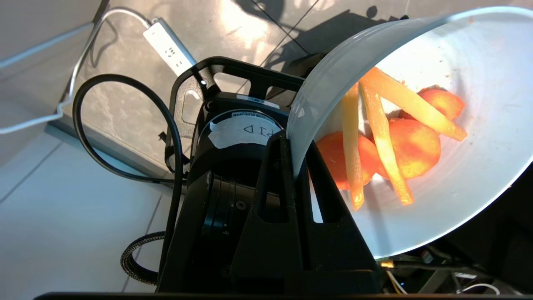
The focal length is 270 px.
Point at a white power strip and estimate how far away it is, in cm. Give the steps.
Pixel: (160, 36)
Edges: (159, 54), (178, 39)
Size in the image = √((178 − 159)² + (54 − 39)²) = 24 px
Actual size ≈ 6.4 cm
Distance = focal length × actual size / size in the image = 270 × 6.4 / 24 = 72.0 cm
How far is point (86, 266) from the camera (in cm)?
63.3
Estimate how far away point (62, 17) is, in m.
0.46
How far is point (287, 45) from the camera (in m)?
0.71
